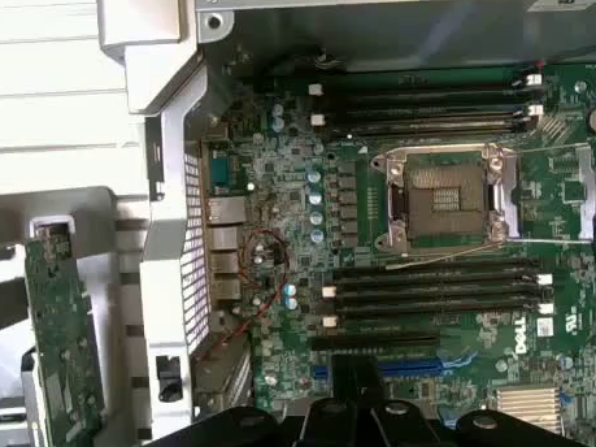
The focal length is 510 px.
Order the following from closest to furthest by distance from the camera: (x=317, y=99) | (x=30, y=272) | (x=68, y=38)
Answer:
(x=30, y=272)
(x=317, y=99)
(x=68, y=38)

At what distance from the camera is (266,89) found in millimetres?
358

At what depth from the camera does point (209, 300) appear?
0.329 m

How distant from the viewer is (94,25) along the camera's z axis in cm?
37.8

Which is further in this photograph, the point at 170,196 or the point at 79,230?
the point at 79,230

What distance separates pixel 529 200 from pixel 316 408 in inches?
11.70

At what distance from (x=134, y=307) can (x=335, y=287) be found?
6.04 inches

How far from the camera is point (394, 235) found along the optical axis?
35.4cm

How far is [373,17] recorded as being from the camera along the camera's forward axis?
0.240m

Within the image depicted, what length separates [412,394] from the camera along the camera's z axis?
362 millimetres

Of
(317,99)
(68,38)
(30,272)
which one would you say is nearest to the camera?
(30,272)

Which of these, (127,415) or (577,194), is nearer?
(577,194)

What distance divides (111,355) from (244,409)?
304mm

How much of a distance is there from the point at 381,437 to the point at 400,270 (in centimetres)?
26.2

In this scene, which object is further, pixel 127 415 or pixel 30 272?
pixel 127 415

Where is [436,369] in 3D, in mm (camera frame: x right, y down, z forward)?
(97, 101, 350)

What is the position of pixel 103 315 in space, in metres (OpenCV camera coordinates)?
(-0.144, 0.068, 0.381)

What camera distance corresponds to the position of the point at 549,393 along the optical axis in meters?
0.356

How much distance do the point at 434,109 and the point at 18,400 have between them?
0.363 m

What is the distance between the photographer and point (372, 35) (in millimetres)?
278

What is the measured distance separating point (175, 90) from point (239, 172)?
0.452ft

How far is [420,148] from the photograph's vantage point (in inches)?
13.98

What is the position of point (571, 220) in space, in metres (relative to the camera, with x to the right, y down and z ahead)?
(0.194, -0.002, 0.355)
